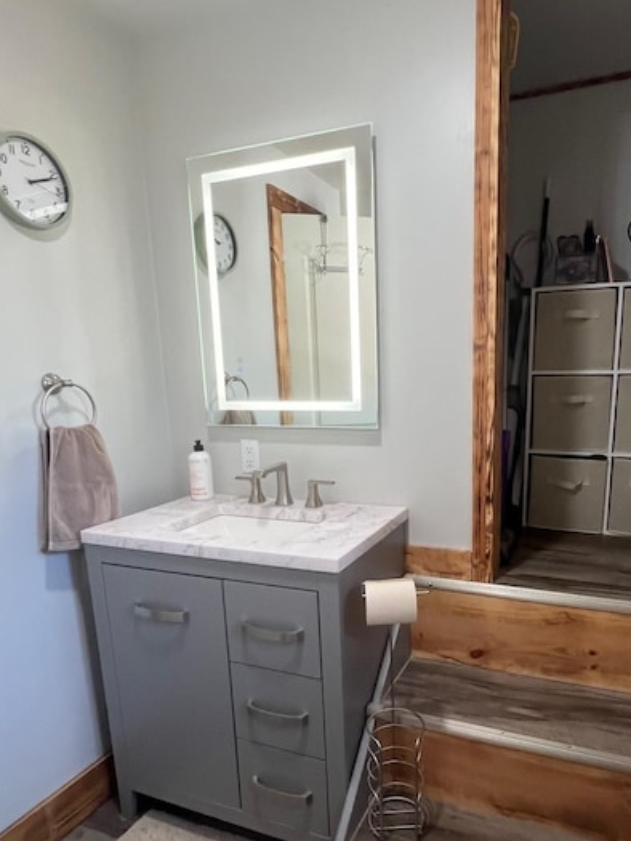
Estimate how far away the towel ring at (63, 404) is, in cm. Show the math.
Edge pixels: (37, 401), (95, 402)
Actual size: about 17.1 cm
Apparent size = sqrt((95 - 37)^2 + (402 - 401)^2) = 58 px
Focal length: about 580 px
Distance = focal length * actual size / apparent size = 580 * 17.1 / 58 = 171.0 cm
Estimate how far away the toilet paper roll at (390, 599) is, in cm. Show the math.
Edge pixels: (364, 601), (417, 601)
Actual size: about 13.2 cm
Apparent size = 417 - 364 = 53 px
Distance = focal length * actual size / apparent size = 580 * 13.2 / 53 = 144.5 cm
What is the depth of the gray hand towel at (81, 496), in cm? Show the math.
Edge pixels: (71, 425), (78, 550)
Actual size: about 36.5 cm
Apparent size = sqrt((78 - 71)^2 + (550 - 425)^2) = 125 px
Distance = focal length * actual size / apparent size = 580 * 36.5 / 125 = 169.4 cm
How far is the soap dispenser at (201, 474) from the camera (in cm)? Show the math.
Edge pixels: (198, 440), (202, 500)
Actual size: about 21.5 cm
Apparent size = sqrt((202 - 198)^2 + (500 - 440)^2) = 60 px
Distance = focal length * actual size / apparent size = 580 * 21.5 / 60 = 207.8 cm
